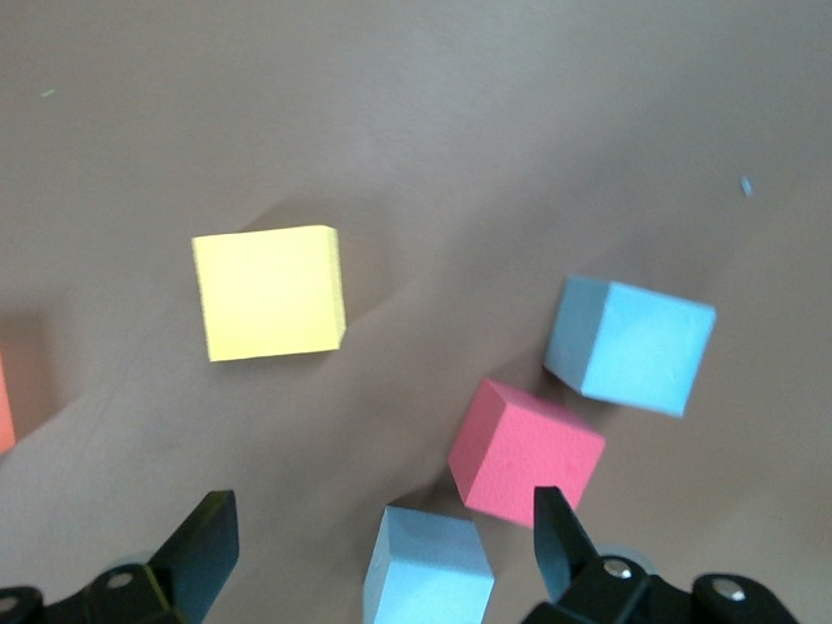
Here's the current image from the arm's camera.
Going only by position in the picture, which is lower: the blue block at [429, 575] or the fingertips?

the blue block at [429, 575]

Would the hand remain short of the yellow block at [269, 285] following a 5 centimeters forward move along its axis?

yes

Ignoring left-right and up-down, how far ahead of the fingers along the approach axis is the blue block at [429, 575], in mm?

96 millimeters

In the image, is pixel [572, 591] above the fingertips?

no

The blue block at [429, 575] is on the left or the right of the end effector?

right

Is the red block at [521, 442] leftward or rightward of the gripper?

right

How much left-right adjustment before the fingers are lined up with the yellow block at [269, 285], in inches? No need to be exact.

left: 2 inches

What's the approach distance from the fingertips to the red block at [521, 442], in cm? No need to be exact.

10 centimeters

